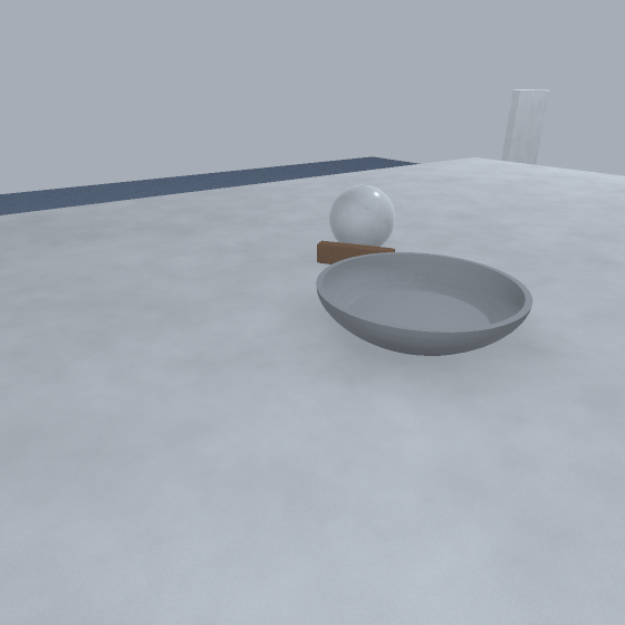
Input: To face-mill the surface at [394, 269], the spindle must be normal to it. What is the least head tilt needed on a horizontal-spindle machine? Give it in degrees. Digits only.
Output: 34
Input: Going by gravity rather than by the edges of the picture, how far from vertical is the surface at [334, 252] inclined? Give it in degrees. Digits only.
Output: 0
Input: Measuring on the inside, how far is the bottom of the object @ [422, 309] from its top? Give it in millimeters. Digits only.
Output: 25
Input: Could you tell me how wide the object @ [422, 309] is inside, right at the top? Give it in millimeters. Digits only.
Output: 137
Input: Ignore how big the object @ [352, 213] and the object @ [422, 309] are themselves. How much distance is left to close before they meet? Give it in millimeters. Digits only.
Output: 65
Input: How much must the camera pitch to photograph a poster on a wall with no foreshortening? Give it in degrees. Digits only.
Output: 25
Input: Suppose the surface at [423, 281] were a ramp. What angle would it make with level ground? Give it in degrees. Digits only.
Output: 43
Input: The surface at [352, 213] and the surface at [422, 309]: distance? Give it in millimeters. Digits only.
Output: 142
